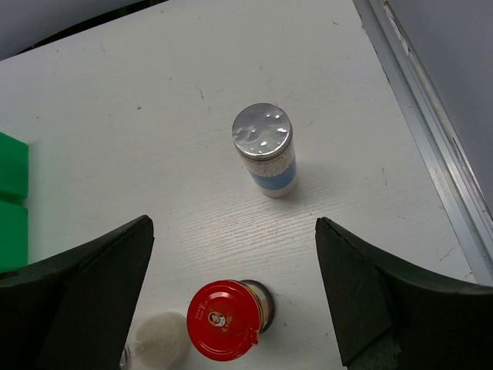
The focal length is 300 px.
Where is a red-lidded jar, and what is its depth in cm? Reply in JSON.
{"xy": [229, 311], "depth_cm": 25.9}
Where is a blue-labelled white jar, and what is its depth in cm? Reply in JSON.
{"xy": [263, 129], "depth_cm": 28.5}
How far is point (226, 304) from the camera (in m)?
0.26
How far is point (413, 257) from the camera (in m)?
0.36
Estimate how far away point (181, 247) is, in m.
0.43
